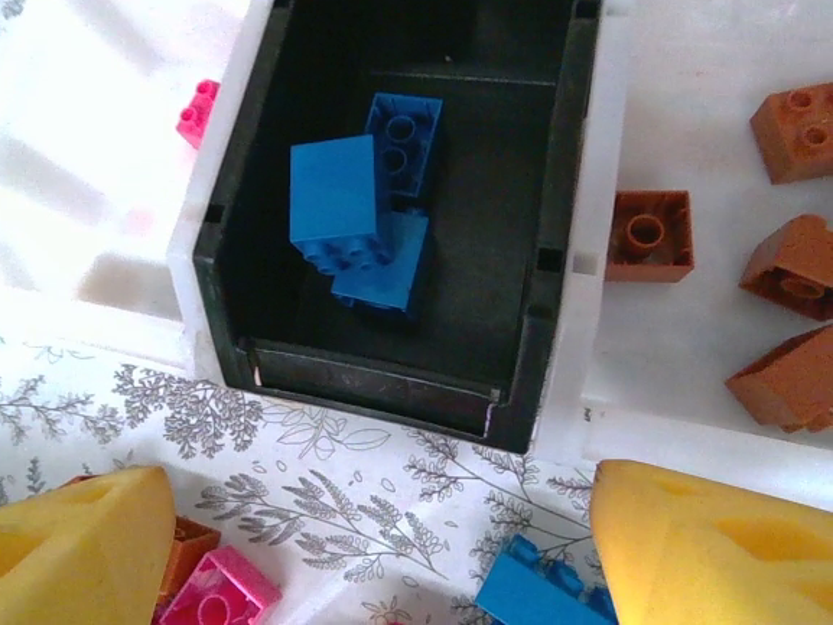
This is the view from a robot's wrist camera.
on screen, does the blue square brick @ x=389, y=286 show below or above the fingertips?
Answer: above
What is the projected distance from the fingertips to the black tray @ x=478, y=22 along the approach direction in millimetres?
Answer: 188
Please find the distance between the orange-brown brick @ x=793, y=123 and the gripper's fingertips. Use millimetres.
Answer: 225
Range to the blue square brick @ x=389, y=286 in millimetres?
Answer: 220
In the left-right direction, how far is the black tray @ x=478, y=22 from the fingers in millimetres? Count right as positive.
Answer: 43
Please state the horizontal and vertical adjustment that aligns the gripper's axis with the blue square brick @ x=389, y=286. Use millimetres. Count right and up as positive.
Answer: 5, -24
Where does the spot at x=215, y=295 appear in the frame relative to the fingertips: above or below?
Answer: above
